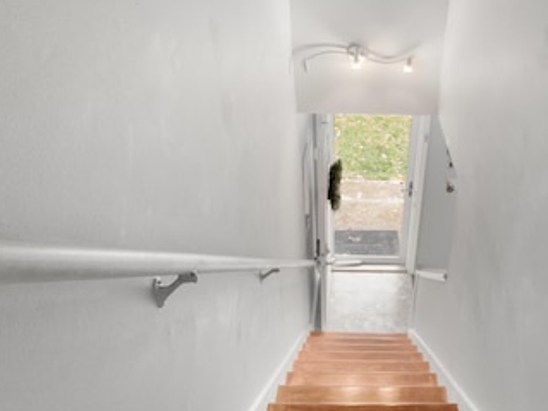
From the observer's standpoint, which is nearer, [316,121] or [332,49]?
[332,49]

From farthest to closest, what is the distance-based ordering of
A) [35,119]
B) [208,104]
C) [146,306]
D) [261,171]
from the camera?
[261,171]
[208,104]
[146,306]
[35,119]

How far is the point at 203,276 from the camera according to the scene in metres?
1.44

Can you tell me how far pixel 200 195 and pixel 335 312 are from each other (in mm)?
5010

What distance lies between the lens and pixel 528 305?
4.60 feet

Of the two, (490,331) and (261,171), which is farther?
(261,171)

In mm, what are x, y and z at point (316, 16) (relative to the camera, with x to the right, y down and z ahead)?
(329, -1408, 3249)

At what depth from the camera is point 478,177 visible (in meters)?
2.17

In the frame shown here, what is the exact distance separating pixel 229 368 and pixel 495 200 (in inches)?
48.6

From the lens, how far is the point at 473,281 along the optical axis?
2244mm

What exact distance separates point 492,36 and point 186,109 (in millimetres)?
1447

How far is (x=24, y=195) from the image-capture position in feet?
2.26

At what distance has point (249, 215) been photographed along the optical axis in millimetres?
2063

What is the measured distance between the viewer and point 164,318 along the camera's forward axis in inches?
45.6

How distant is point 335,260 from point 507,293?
3330 millimetres

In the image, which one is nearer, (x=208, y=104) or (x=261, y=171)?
(x=208, y=104)

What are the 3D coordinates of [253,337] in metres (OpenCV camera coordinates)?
(-0.07, 0.56, 2.12)

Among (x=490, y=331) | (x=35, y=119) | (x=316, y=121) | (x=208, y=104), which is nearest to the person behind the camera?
(x=35, y=119)

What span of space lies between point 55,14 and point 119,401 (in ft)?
2.31

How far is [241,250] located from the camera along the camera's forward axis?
1908 millimetres

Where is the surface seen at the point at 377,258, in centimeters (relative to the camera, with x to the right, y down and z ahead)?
(158, 77, 681)

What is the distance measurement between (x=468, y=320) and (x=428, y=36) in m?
2.09

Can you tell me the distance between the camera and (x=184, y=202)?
126 cm
